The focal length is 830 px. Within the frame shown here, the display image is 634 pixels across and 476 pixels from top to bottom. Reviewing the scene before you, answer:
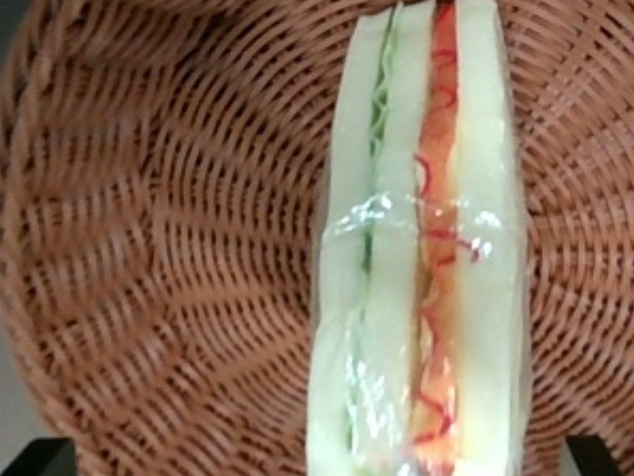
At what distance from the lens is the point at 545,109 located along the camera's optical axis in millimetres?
265

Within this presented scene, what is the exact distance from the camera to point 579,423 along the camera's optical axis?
307mm

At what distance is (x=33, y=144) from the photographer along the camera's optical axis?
0.279 metres

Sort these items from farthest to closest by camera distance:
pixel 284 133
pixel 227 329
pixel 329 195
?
1. pixel 227 329
2. pixel 284 133
3. pixel 329 195

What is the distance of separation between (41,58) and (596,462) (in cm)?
20.1

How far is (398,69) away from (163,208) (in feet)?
0.384

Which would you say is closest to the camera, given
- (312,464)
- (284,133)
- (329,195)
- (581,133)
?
(312,464)

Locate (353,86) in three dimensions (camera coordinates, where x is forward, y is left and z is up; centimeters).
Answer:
(24.8, -1.1, 4.6)

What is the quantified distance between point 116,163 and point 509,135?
14.8 centimetres

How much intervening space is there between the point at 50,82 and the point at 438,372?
156mm

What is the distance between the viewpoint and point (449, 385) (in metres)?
0.198

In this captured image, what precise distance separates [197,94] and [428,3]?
9.2 cm

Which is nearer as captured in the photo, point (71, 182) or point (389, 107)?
point (389, 107)

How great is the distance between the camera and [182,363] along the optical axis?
0.339 m

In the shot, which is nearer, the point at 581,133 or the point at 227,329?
the point at 581,133

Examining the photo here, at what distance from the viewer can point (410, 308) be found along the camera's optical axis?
20.9cm

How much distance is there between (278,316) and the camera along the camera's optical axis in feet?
1.052

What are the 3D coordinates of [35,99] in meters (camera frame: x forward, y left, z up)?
(0.267, 0.086, 0.043)

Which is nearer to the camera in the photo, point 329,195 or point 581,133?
point 329,195

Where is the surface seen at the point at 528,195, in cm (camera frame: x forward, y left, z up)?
(27.5, -7.2, 1.5)

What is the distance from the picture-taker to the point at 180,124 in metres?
0.304

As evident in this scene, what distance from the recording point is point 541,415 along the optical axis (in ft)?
1.014

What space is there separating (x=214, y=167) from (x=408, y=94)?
0.311 feet
